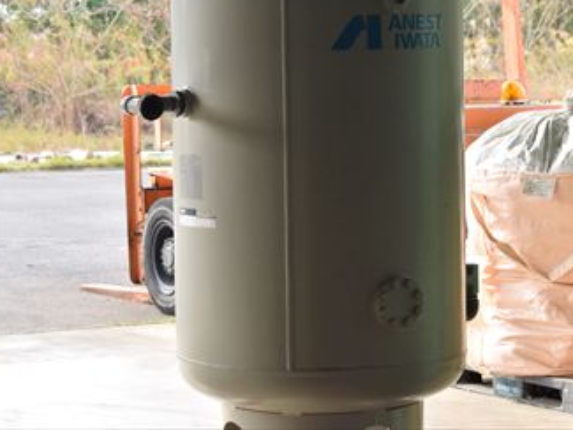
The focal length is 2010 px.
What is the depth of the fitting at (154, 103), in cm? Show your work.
Edges: (122, 110), (196, 102)
Physical span ≈ 25.0 cm
Span in the image = sqrt((196 - 122)^2 + (110 - 102)^2) = 74 px
Depth = focal length * physical span / span in the image = 2010 * 25.0 / 74 = 679.1 cm
